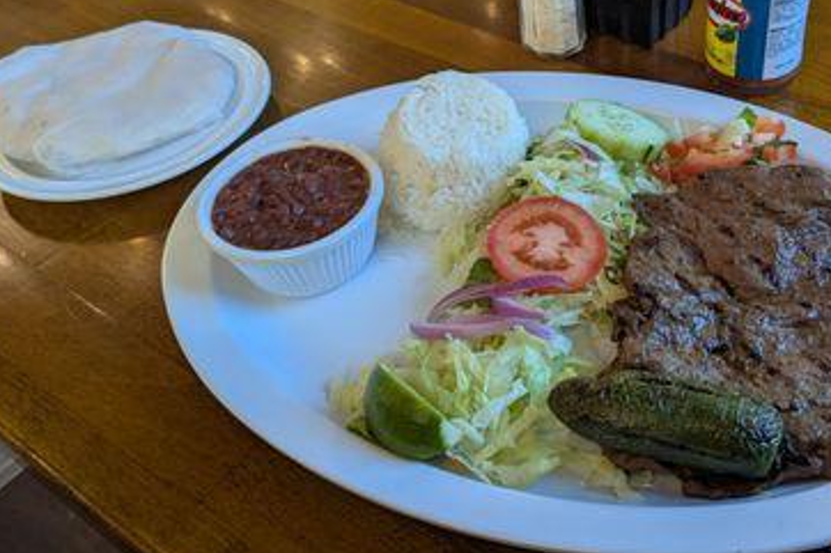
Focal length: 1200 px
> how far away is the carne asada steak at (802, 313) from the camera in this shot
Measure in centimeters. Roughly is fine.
approximately 45 cm
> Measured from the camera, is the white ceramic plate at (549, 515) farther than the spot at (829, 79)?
no
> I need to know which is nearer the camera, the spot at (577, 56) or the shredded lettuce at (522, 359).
the shredded lettuce at (522, 359)
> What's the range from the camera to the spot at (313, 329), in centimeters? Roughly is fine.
approximately 49 cm
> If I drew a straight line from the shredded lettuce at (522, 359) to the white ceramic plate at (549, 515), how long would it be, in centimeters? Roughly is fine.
approximately 7 cm
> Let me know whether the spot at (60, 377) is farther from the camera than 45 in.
no
